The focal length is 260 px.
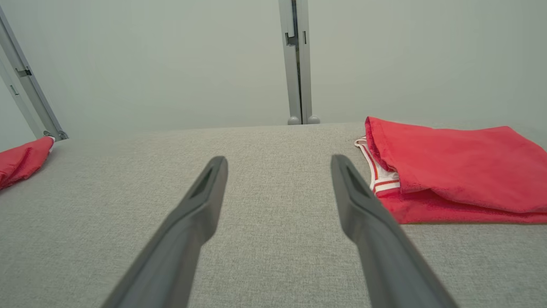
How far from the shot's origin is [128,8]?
772 millimetres

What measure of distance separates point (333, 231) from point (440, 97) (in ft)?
2.357

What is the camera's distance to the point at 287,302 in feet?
0.728

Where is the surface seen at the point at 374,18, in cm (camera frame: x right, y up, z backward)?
(27.5, 37.1, -69.9)

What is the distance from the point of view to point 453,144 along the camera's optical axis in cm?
33.5

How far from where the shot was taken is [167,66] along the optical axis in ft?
2.796

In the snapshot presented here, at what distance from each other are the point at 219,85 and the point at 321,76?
334 millimetres

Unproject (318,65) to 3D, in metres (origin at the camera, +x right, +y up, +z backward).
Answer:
(0.136, 0.270, -0.784)

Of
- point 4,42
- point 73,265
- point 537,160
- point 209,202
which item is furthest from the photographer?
point 4,42

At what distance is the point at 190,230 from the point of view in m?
0.075

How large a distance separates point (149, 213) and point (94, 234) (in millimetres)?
66

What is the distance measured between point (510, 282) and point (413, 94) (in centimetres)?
68.3

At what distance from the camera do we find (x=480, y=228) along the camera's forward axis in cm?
25.8

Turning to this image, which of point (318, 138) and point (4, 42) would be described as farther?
point (4, 42)

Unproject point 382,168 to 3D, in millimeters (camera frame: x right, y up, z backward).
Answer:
(140, -18, -339)

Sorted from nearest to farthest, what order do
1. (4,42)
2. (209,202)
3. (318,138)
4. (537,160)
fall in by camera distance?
(209,202)
(537,160)
(318,138)
(4,42)

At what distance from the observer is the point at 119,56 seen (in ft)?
2.810

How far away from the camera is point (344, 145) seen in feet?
1.363

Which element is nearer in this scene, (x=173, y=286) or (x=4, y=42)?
(x=173, y=286)

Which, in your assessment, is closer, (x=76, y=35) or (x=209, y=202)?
(x=209, y=202)

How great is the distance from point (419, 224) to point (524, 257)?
86mm

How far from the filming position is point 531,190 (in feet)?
0.866

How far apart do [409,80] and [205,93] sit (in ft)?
2.123
